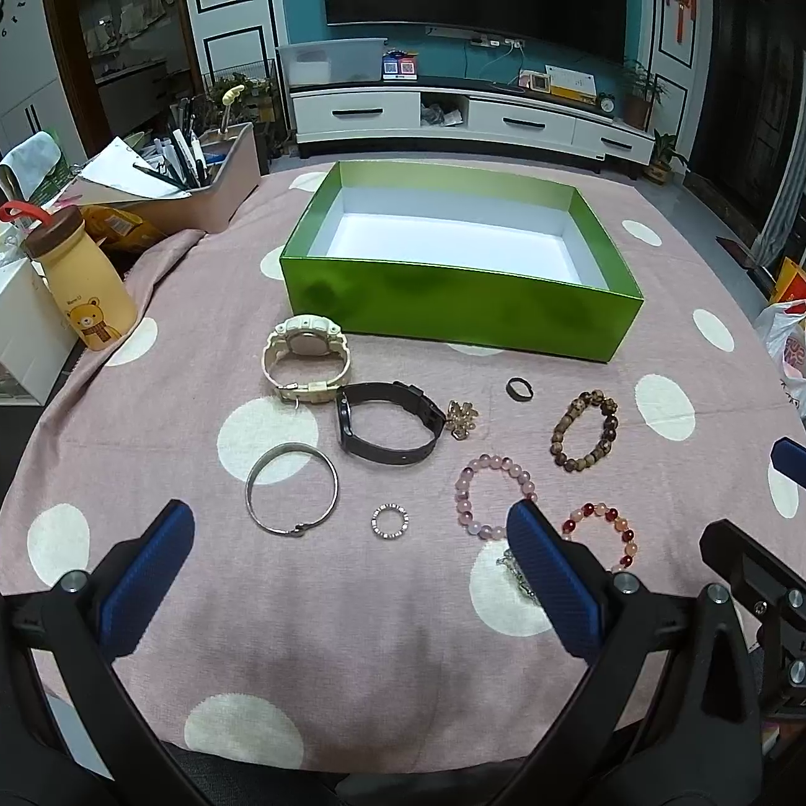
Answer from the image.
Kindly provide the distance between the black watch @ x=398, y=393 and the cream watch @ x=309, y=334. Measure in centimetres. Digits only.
7.6
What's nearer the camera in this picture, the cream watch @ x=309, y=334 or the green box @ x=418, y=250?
cream watch
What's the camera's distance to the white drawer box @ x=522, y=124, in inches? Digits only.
55.8
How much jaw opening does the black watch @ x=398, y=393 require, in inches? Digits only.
2.7
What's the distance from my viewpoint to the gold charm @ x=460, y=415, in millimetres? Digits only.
246
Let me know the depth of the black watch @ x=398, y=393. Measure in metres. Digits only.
0.258
